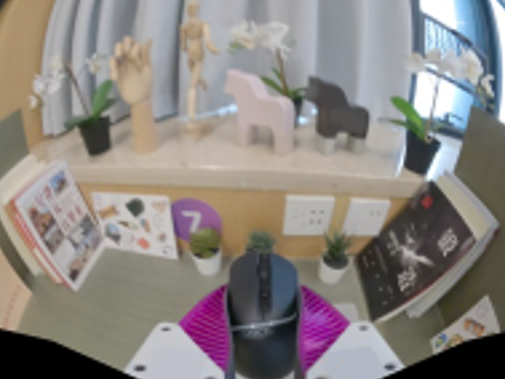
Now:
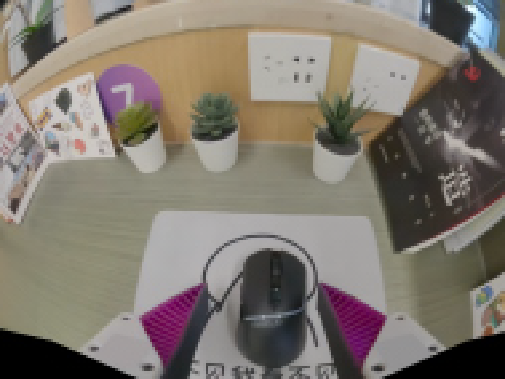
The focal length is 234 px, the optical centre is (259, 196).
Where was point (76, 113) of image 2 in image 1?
[146, 220]
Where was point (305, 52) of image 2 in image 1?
[319, 207]
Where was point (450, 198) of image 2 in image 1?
[402, 287]
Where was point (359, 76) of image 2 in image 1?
[350, 217]
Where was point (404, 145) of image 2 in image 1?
[378, 256]
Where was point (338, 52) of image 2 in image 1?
[337, 205]
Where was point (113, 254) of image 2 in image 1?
hidden
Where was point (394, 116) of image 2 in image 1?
[373, 236]
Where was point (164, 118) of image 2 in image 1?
[223, 241]
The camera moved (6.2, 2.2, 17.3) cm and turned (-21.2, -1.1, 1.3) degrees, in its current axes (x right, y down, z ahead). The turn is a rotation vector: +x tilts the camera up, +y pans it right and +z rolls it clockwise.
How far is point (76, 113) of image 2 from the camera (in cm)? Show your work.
Match in image 1: (146, 220)
Lens distortion: too large to triangulate
Depth ≈ 25.9 cm
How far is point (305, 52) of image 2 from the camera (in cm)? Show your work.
Match in image 1: (319, 207)
Lens distortion: too large to triangulate
Depth ≈ 21.0 cm
